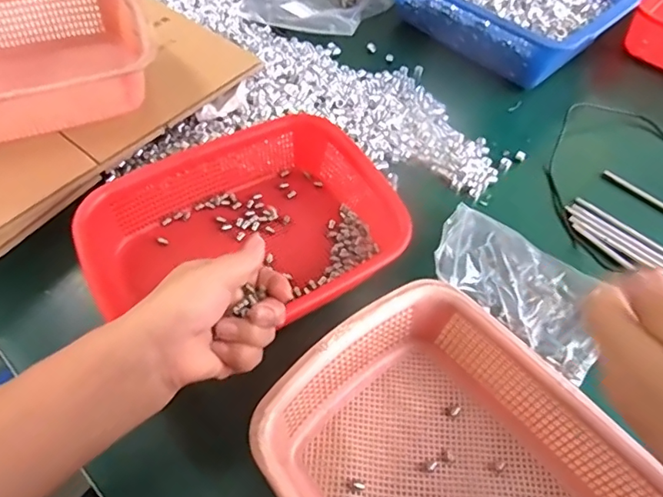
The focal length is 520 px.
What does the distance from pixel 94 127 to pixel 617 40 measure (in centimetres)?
77.1

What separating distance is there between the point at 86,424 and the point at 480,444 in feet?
1.037

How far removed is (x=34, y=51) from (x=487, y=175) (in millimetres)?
584

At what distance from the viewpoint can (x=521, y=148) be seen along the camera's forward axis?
26.66 inches

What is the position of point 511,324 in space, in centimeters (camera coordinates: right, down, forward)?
(17.2, 7.2, 51.6)

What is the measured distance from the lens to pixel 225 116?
25.33 inches

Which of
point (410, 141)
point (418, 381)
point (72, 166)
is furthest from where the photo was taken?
point (410, 141)

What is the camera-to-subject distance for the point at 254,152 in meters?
0.647

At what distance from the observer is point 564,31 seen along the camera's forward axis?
0.704 m

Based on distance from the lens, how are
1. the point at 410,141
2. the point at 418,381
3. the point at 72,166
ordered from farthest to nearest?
1. the point at 410,141
2. the point at 72,166
3. the point at 418,381

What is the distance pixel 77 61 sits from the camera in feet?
2.058

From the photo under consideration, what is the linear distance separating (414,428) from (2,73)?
2.028 ft

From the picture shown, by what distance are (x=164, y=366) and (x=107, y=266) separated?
22.9 centimetres

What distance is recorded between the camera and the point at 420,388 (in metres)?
0.478

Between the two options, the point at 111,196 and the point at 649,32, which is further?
the point at 649,32

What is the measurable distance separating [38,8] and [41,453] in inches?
21.87

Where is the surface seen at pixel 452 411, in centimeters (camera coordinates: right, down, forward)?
(10.5, 14.2, 46.9)

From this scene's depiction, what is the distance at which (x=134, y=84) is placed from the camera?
1.759 feet

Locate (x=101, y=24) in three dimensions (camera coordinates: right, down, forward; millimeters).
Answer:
(-304, -297, 669)

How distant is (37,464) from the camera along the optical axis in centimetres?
31.2

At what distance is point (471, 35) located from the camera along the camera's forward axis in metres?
0.730

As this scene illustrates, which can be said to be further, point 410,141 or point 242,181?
point 410,141

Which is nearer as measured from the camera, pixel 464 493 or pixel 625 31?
pixel 464 493
